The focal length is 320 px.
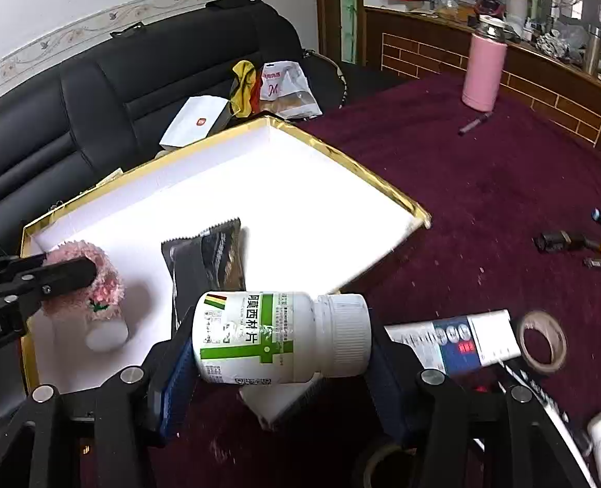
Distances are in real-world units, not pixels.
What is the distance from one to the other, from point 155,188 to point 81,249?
167 millimetres

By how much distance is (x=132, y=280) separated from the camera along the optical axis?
0.803ft

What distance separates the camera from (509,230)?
28.7cm

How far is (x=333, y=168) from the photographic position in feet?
1.01

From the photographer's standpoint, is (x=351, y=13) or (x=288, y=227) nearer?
(x=288, y=227)

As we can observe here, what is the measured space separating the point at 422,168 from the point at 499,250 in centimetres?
13.9

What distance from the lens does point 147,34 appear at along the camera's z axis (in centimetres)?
87.0

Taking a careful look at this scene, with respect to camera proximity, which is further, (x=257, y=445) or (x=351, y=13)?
(x=351, y=13)

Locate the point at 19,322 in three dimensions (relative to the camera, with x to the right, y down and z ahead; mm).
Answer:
(-125, 38, 98)

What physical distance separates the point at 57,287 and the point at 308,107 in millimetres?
1102

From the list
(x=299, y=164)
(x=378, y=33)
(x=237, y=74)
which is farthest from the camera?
(x=378, y=33)

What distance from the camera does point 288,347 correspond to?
93 millimetres

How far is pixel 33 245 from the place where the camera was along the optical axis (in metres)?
0.24

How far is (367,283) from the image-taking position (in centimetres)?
22.8

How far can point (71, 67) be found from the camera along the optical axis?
72.5 cm

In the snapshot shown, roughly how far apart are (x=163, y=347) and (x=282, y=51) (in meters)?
1.43

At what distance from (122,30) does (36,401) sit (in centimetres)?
136.5

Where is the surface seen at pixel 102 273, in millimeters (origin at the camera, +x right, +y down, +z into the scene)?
(-122, 19, 170)

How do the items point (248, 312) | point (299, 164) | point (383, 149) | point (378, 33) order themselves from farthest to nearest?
point (378, 33) → point (383, 149) → point (299, 164) → point (248, 312)

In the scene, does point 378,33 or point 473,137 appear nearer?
point 473,137

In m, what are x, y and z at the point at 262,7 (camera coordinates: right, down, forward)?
(-0.150, -1.022, 1.092)

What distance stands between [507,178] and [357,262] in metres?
0.26

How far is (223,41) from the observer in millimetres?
1026
